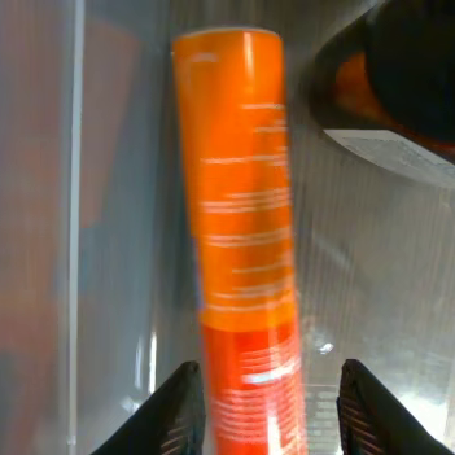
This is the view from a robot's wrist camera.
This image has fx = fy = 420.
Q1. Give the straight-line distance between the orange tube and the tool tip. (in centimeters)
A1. 7 centimetres

